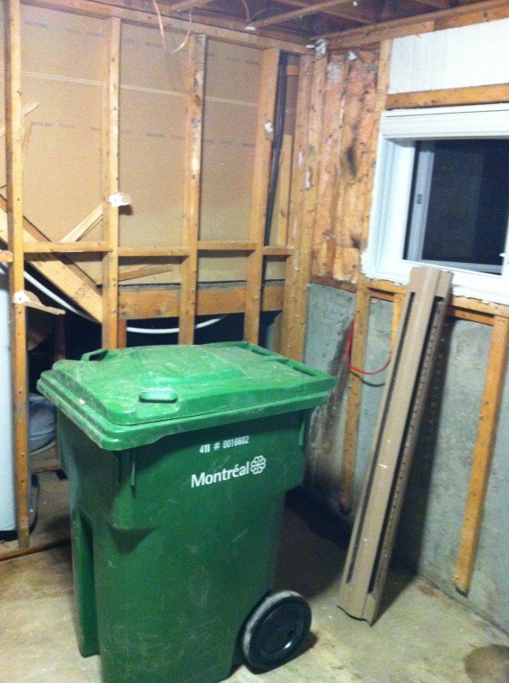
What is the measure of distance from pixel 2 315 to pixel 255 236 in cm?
141

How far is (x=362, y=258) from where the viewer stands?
326 centimetres

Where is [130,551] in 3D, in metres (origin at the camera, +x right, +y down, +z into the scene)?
(-0.41, 0.69, 2.06)

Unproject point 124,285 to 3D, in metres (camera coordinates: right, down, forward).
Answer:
(-0.67, -0.29, 3.22)

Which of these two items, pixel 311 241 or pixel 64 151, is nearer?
pixel 64 151

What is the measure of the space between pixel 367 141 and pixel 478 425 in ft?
4.95

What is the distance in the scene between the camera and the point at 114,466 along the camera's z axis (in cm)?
197

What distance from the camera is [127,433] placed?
73.3 inches

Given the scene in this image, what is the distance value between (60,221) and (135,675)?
6.55 ft

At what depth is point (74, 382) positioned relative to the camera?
216 cm

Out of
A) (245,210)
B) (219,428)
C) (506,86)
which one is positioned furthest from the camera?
(245,210)

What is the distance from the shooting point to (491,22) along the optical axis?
2.54 m

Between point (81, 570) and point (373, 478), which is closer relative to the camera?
point (81, 570)

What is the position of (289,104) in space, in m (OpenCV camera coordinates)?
(0.20, -1.32, 3.51)

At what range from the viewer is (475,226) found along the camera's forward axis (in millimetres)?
3342

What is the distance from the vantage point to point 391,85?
3.00 metres

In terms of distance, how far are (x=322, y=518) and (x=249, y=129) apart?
2.20 metres

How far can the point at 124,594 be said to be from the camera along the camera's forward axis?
2.09 meters

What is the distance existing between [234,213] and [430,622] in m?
2.27

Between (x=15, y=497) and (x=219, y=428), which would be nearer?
(x=219, y=428)

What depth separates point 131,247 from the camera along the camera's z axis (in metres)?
3.20

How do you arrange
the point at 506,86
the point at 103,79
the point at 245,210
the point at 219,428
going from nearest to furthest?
the point at 219,428 → the point at 506,86 → the point at 103,79 → the point at 245,210

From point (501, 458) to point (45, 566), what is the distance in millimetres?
2160
